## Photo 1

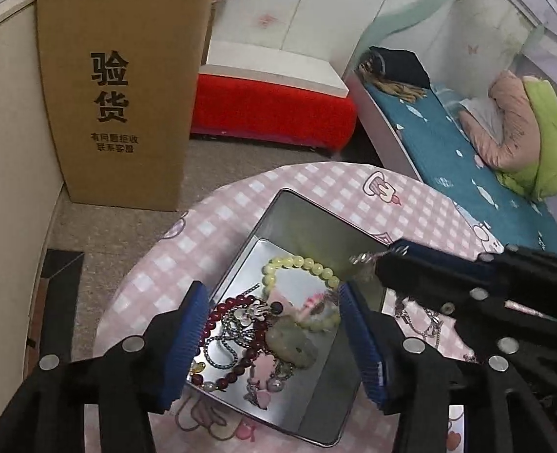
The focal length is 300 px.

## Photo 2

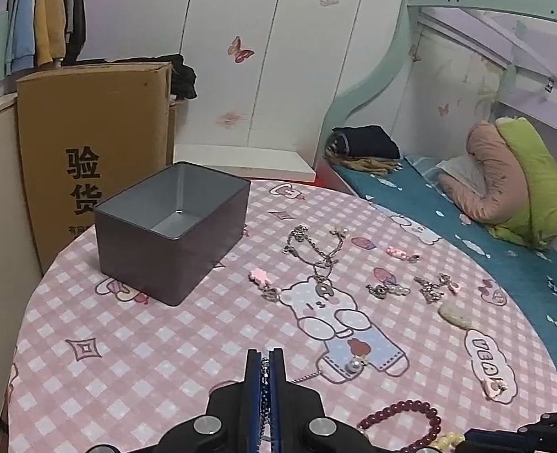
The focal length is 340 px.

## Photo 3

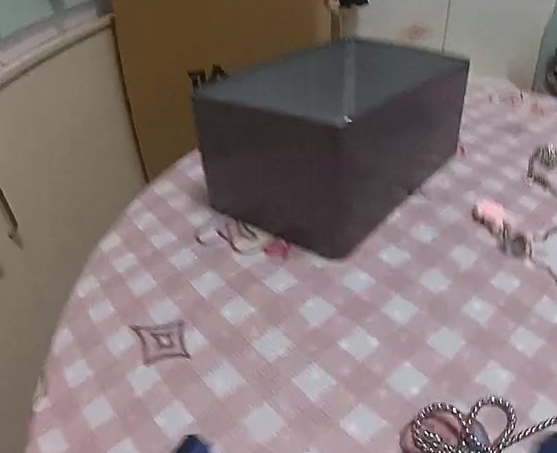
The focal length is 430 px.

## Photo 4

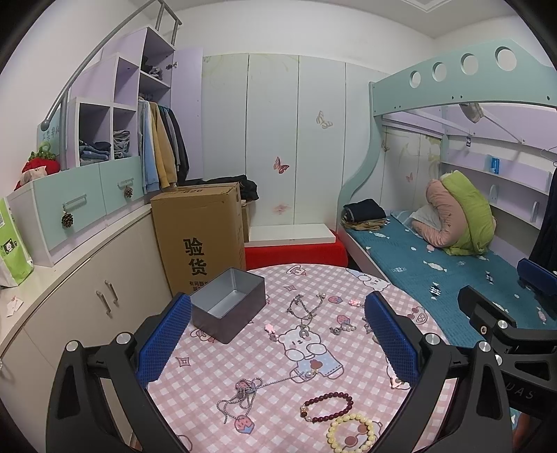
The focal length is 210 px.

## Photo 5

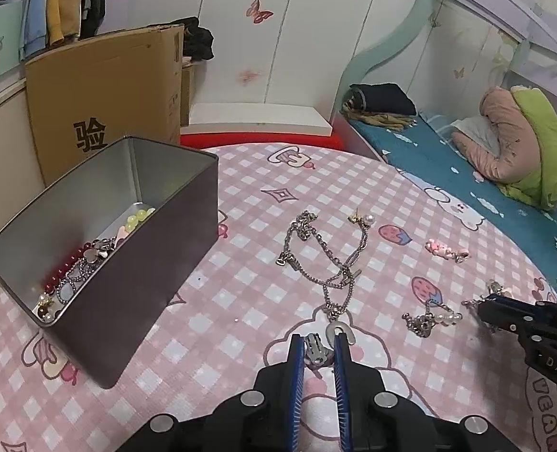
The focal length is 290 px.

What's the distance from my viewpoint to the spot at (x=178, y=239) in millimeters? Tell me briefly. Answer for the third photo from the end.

About 224 mm.

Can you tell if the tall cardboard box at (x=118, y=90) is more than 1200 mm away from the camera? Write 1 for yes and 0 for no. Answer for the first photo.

0

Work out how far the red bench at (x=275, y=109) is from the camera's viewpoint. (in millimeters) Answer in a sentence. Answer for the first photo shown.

It's 1208 mm away.

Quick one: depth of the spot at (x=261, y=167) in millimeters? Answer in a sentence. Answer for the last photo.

It's roughly 314 mm from the lens.

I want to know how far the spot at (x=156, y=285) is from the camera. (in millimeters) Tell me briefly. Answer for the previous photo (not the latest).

About 1001 mm from the camera.

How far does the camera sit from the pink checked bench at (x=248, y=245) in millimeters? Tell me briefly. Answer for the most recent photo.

224 mm.

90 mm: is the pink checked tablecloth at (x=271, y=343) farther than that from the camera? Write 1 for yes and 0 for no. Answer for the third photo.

1

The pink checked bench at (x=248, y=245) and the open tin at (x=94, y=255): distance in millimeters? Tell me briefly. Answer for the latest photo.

Roughly 119 mm.

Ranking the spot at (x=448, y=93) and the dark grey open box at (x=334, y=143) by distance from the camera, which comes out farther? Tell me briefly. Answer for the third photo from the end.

Farther: the spot at (x=448, y=93)

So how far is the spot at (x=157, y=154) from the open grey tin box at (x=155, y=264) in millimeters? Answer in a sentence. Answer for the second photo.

The distance is about 766 mm.

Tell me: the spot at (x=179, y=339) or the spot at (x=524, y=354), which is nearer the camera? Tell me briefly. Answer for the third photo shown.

Looks like the spot at (x=524, y=354).

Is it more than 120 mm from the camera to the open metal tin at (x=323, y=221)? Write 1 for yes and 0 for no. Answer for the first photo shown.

1

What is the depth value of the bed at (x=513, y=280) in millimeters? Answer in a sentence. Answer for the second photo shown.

Its depth is about 1043 mm.

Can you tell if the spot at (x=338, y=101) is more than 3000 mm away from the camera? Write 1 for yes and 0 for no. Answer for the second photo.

0

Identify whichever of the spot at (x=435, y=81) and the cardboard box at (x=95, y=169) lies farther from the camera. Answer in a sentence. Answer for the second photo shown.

The spot at (x=435, y=81) is farther.

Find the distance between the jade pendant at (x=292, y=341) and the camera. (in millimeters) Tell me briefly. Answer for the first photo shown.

204 mm.

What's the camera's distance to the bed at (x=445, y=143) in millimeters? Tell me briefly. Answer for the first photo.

Roughly 1172 mm.

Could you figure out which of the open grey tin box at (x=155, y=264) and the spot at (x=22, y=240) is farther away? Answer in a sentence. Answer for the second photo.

That would be the spot at (x=22, y=240).

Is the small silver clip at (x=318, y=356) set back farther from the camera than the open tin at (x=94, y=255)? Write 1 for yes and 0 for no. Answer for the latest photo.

0

